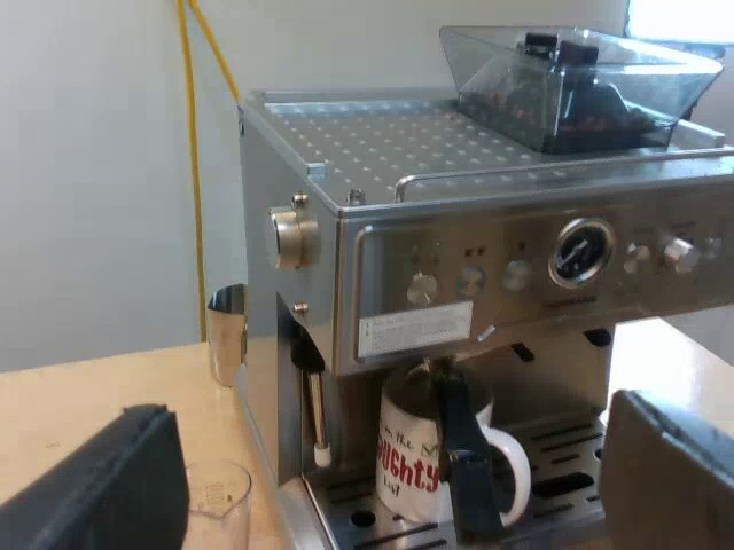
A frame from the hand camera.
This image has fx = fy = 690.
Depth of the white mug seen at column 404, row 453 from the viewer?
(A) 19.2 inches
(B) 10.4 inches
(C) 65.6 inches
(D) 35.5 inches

A

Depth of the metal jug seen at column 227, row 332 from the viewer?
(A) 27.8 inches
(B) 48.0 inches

A

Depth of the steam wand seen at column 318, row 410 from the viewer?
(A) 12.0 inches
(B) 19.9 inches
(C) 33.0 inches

B

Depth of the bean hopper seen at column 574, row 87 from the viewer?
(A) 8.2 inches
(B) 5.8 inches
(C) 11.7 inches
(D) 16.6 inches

D

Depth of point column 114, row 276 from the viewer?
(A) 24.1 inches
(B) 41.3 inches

B

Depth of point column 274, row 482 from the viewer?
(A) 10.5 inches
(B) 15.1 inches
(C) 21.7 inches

C

